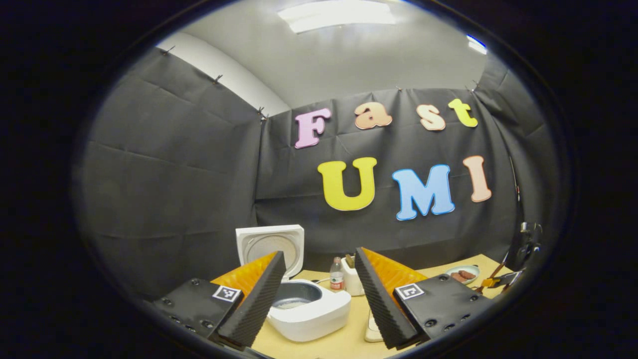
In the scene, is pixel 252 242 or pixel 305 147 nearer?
pixel 252 242

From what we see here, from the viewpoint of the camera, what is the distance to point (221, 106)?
887 millimetres

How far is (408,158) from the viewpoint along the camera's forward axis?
834mm

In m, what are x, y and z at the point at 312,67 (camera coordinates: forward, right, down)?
(1.988, -0.131, -2.134)

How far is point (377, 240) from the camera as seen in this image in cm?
80.2

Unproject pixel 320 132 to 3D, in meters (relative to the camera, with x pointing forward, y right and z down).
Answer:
(1.117, 0.000, -0.405)

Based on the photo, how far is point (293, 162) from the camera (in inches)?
44.68

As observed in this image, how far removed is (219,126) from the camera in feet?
2.912

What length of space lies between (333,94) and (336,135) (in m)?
2.179

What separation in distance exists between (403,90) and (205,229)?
175.3 centimetres

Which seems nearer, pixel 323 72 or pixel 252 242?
pixel 252 242

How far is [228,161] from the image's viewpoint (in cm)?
97.5

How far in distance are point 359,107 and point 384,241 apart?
1.036m

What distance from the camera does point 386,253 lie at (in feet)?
2.502

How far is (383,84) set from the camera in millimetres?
2081

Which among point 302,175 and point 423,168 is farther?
point 302,175

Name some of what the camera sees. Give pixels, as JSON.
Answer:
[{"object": "white rice cooker", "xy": [306, 309]}]

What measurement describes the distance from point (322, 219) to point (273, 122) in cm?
108.7
